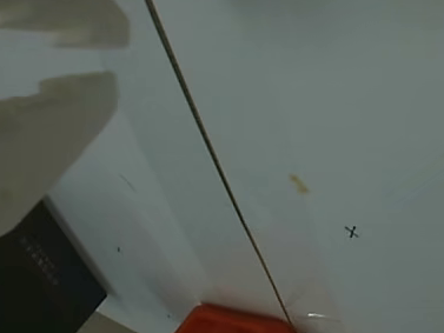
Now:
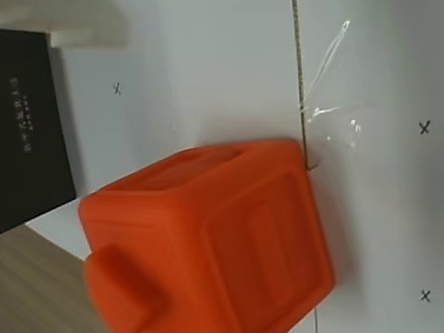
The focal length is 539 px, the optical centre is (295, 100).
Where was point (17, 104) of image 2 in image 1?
[34, 255]
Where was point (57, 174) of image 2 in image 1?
[86, 286]
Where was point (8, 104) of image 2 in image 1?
[27, 257]
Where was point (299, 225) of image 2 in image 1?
out of view
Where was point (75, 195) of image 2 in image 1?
[107, 294]
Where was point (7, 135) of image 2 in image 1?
[37, 282]
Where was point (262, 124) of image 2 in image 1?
[253, 307]
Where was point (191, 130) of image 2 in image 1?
[195, 292]
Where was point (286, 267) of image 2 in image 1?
out of view
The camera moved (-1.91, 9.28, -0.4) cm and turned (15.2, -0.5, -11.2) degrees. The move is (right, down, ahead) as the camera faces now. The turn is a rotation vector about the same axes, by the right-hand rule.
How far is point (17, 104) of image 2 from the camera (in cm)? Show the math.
Match in image 1: (34, 255)
Lens distortion: too large to triangulate
Estimated depth ≈ 18.4 cm
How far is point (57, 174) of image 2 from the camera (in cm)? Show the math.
Match in image 1: (86, 286)
Lens distortion: too large to triangulate
Estimated depth ≈ 20.2 cm
